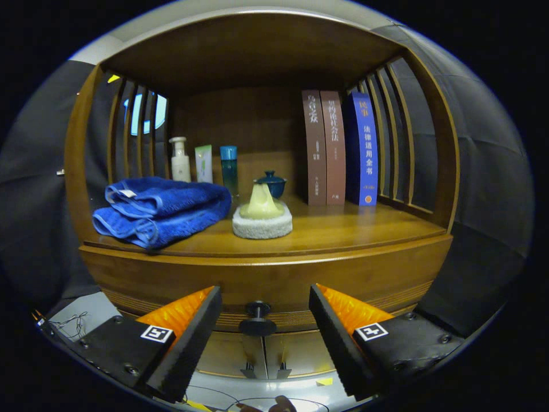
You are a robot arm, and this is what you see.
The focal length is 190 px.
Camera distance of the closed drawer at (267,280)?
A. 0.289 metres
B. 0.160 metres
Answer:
B
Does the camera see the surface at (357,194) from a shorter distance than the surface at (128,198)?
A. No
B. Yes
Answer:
A
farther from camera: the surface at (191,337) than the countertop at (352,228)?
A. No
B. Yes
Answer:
A
